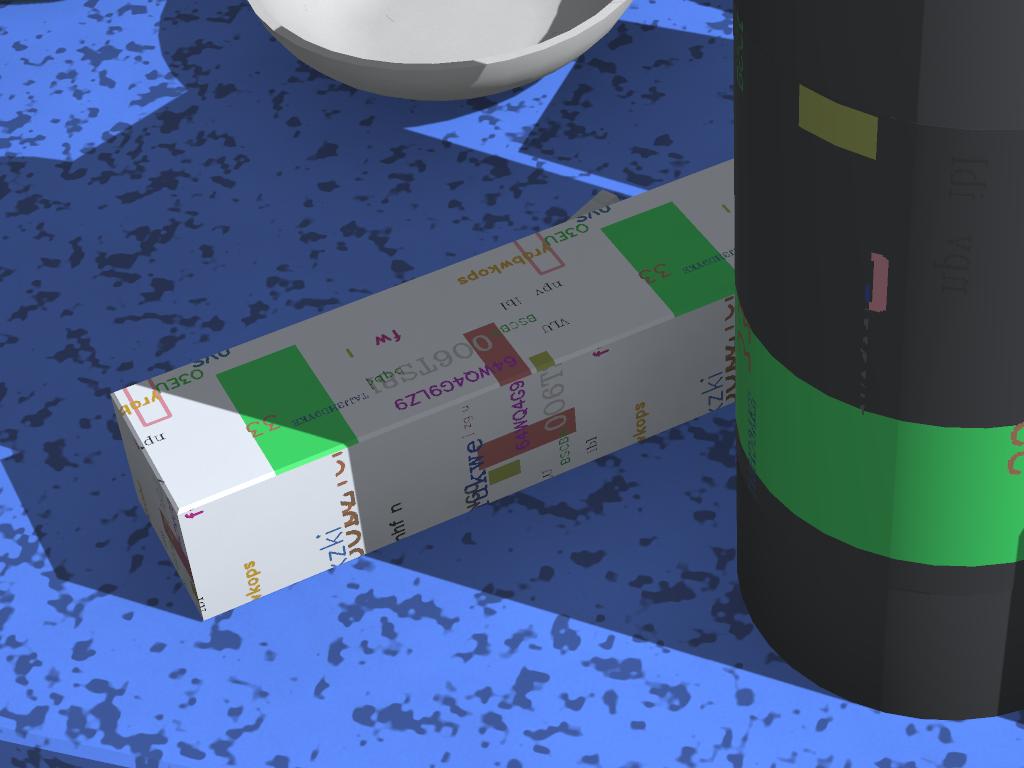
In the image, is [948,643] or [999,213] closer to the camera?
[999,213]

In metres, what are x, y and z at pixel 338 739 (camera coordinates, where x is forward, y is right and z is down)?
(0.491, -0.037, 0.076)

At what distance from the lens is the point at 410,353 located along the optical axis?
0.524 m

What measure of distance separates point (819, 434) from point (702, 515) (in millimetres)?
93

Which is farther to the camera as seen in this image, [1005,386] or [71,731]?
[71,731]

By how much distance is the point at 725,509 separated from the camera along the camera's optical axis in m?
0.532

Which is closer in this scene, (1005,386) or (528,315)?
(1005,386)

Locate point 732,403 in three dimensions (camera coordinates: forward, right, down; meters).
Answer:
(0.557, 0.054, 0.005)

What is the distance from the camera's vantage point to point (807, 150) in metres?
0.399

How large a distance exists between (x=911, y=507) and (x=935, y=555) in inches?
0.53

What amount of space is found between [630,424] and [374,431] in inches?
2.72

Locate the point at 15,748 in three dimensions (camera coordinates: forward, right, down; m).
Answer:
(0.500, -0.108, 0.079)

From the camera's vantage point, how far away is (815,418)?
0.440 meters

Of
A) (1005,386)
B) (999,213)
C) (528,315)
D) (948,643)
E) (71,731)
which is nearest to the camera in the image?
(999,213)

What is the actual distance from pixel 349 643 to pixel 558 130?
0.190 metres

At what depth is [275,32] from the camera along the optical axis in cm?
63.3

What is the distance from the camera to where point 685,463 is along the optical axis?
0.543m

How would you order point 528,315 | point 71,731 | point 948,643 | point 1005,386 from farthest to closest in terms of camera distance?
point 528,315 → point 71,731 → point 948,643 → point 1005,386

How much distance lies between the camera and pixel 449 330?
20.83 inches

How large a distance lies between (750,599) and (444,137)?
0.195 meters

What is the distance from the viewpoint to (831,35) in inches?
14.90

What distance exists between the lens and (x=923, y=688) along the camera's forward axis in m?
0.477

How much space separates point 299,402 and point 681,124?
174 millimetres
